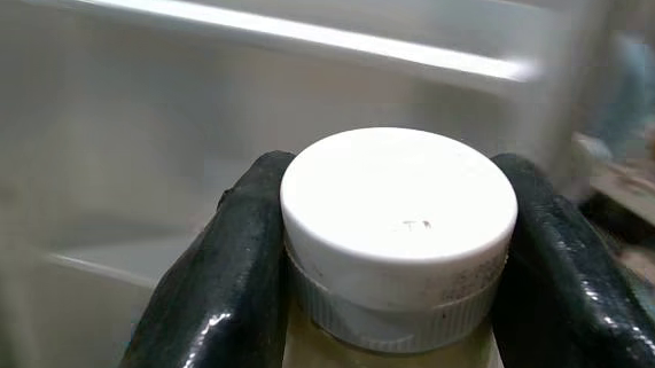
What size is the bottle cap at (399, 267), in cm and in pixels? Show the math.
Real span ≈ 3.8 cm
Endpoints: (399, 128), (399, 352)
Span in the image = 352 − 128 = 224 px
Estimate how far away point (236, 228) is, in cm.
6.6
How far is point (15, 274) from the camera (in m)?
0.366
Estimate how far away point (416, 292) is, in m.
0.061
